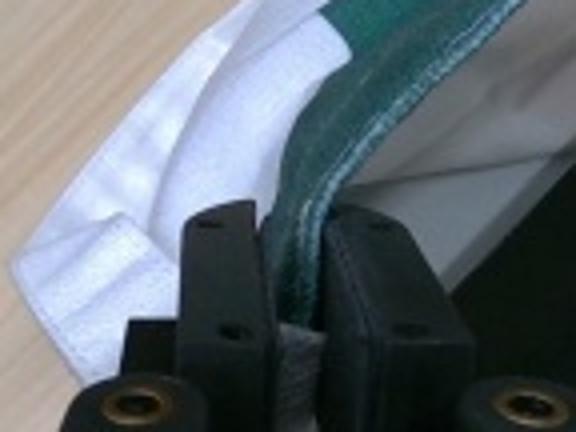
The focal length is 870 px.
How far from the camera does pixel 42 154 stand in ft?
1.048

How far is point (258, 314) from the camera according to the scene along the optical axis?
0.089m

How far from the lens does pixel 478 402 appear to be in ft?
0.260

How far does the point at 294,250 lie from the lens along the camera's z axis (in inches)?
4.64

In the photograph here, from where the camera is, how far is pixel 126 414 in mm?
76

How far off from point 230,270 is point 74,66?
25.5cm

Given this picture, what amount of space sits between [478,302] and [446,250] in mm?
66

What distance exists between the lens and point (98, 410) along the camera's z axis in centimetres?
7.4

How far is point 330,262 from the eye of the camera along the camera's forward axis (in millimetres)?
107

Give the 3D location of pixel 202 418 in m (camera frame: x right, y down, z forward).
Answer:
(-0.007, 0.017, 0.074)

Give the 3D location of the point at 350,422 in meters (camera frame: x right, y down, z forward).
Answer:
(0.006, 0.021, 0.089)

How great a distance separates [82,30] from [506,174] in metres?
0.174

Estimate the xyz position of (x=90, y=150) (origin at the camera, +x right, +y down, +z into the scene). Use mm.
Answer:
(-72, -24, 315)

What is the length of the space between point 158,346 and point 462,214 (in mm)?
185

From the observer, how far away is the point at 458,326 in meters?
0.086

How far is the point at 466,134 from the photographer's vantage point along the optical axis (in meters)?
0.271
